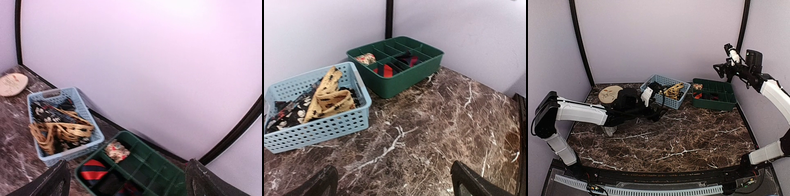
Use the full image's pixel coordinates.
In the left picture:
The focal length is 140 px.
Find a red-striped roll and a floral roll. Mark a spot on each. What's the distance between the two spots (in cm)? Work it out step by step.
Red-striped roll: at (93, 171), depth ≈ 33.6 cm
Floral roll: at (116, 149), depth ≈ 40.4 cm
Gap across the image ≈ 7.0 cm
Depth gap = 40.4 - 33.6 = 6.8 cm
Straight-line distance = √(gap across the image² + depth gap²) = √(7.0² + 6.8²) = 9.8 cm
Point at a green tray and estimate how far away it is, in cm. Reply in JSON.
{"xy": [167, 162], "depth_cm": 40.9}
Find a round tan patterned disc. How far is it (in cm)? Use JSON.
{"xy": [12, 84], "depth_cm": 56.4}
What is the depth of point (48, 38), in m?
0.56
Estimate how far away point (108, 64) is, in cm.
49.1
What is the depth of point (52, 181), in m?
0.07
